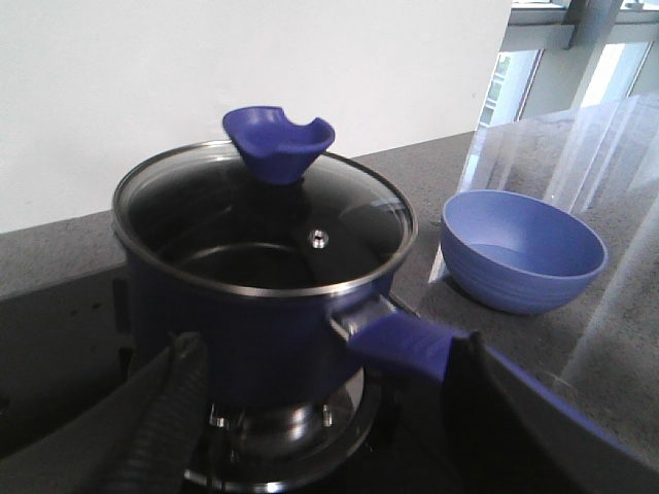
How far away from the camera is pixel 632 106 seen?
43.07 inches

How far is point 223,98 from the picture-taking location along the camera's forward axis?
0.53 metres

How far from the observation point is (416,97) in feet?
2.38

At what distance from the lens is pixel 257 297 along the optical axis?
22.5 centimetres

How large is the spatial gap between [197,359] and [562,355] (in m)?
0.41

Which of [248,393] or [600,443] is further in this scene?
[248,393]

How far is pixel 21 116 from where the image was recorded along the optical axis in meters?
0.42

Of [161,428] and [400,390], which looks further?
[400,390]

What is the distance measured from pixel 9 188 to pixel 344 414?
345mm

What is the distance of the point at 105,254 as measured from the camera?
466 mm

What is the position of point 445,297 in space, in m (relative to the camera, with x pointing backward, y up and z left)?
(-0.473, -0.067, -0.107)

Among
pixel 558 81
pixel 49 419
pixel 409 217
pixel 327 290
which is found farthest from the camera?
pixel 558 81

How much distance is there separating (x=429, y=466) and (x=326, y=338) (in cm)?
14.0

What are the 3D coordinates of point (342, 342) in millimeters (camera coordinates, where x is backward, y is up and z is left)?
(-246, -56, -6)

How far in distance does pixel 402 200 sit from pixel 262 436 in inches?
6.41

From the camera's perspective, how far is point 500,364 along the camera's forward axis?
9.3 centimetres

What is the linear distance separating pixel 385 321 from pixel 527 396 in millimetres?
155

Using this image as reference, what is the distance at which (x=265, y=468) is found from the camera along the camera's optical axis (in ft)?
0.96

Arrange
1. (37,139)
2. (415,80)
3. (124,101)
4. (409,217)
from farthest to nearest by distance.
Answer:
1. (415,80)
2. (124,101)
3. (37,139)
4. (409,217)

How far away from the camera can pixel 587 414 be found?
0.38 m

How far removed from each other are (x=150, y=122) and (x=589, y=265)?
0.43 metres

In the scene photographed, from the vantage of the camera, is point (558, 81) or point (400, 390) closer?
point (400, 390)

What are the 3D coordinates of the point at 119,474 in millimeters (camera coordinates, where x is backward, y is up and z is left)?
(-70, -34, 29)
